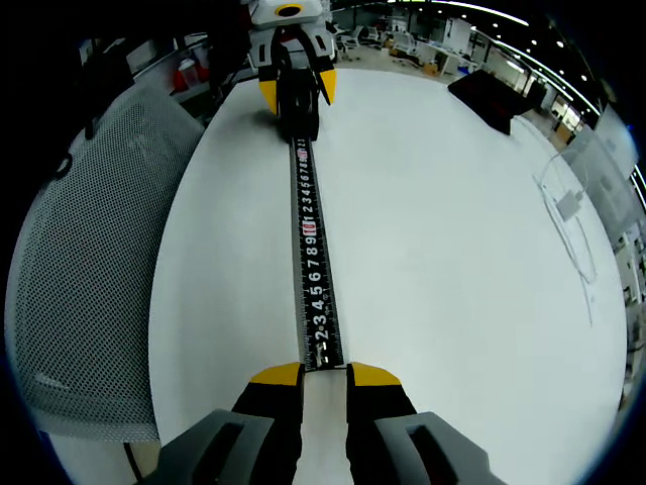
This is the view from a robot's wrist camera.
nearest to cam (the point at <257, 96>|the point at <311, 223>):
The point at <311, 223>
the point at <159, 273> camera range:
16 cm
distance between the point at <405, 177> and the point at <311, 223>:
11 cm
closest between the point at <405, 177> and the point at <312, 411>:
The point at <312, 411>
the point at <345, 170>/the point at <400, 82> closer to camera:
The point at <345, 170>
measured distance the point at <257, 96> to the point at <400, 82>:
31 cm
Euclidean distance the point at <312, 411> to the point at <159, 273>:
18 cm
